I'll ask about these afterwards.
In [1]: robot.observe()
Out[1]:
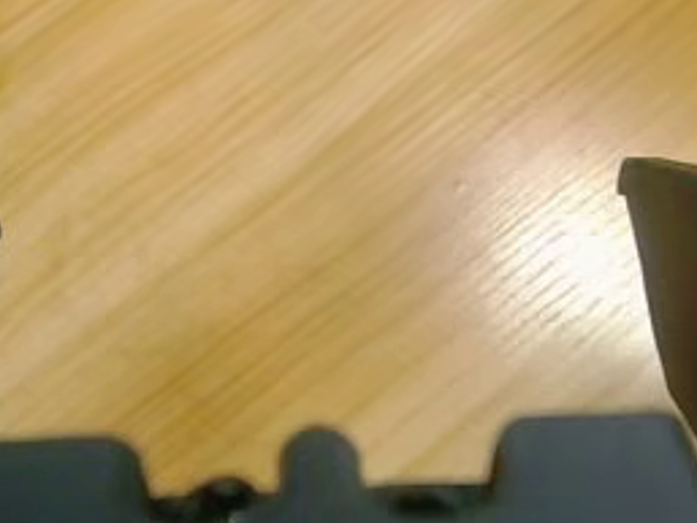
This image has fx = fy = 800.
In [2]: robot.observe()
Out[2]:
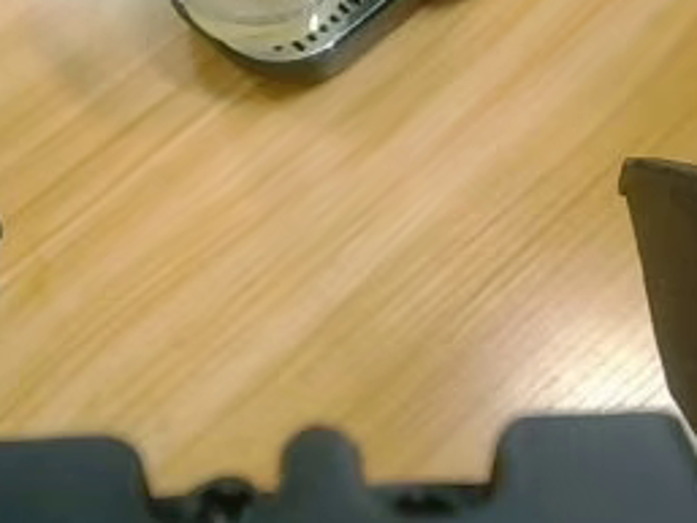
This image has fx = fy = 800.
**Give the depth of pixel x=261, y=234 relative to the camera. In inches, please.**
11.7

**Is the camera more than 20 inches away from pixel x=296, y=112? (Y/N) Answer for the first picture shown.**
N

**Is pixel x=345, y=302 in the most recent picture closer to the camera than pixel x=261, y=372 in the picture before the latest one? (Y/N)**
N

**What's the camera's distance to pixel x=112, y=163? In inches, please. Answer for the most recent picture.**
12.1

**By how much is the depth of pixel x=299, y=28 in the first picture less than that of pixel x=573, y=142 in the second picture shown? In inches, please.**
2.1

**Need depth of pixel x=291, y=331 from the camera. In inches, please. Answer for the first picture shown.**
9.9

